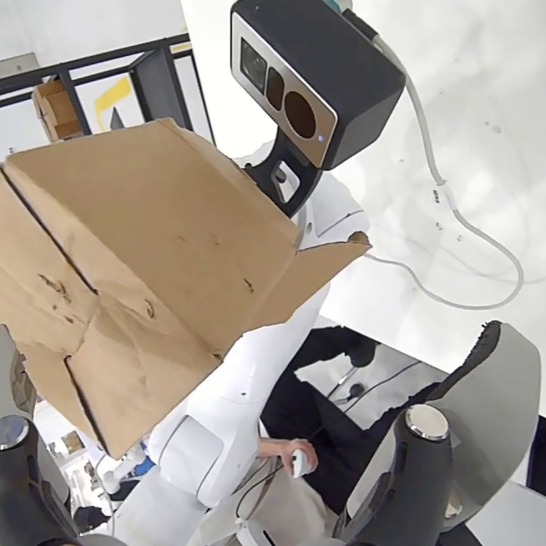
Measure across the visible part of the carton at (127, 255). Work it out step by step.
Real size: about 8.3 cm
Opposite edges: (11, 155), (232, 346)
Size in pixels = sqrt((232 - 11)^2 + (346 - 155)^2) = 292 px
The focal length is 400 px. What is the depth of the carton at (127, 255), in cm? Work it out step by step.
Depth = focal length * real size / size in pixels = 400 * 8.3 / 292 = 11.4 cm
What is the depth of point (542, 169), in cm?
26.0
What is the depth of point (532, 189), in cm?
27.2
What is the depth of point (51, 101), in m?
1.219
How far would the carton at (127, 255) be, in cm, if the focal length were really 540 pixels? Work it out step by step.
Depth = focal length * real size / size in pixels = 540 * 8.3 / 292 = 15.3 cm
